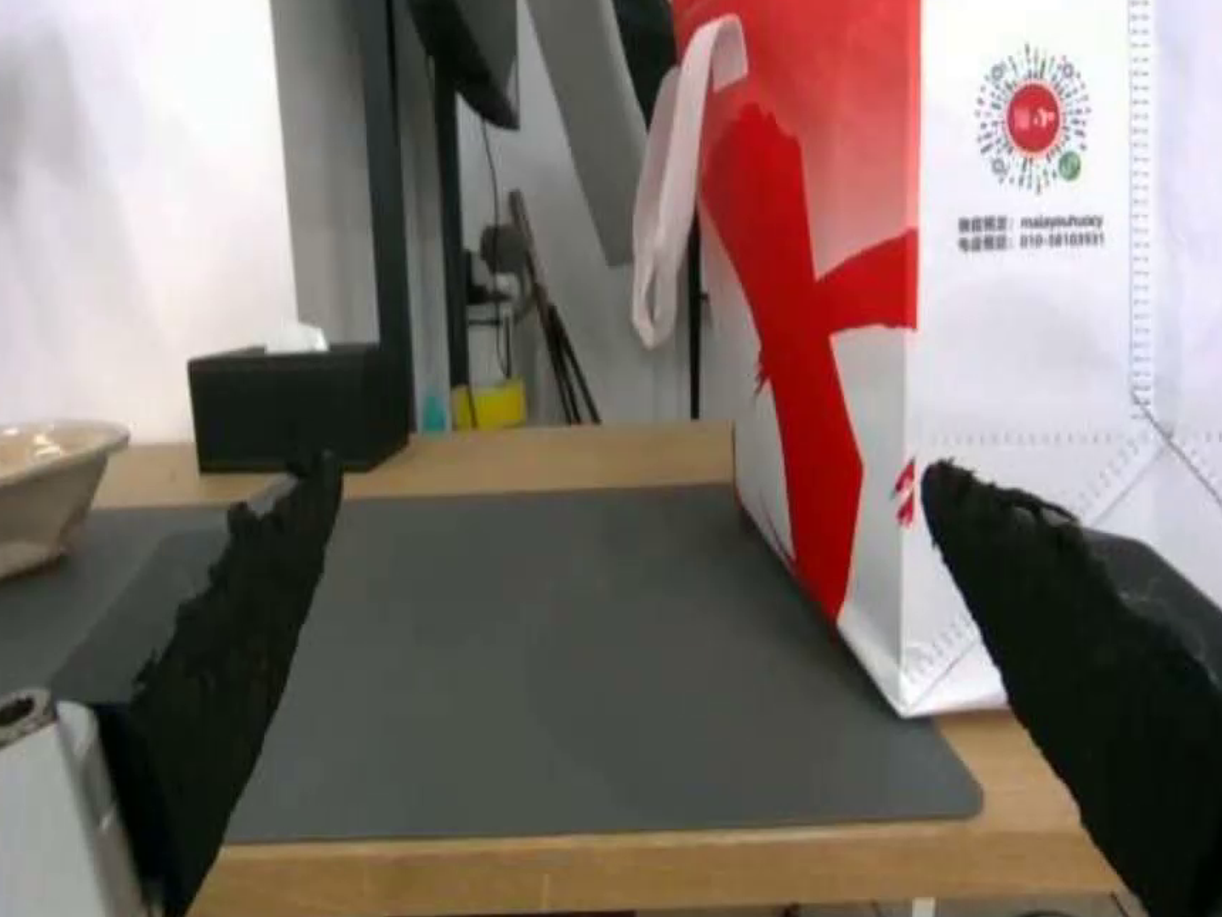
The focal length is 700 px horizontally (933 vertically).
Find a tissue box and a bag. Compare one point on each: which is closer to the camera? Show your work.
Tissue box: at (270, 410), depth ≈ 71.7 cm
Bag: at (928, 165), depth ≈ 28.0 cm
Depths: 28.0 < 71.7
Closer: bag
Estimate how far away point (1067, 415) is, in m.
0.282
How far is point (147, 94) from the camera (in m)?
0.838
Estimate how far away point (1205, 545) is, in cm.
28.0
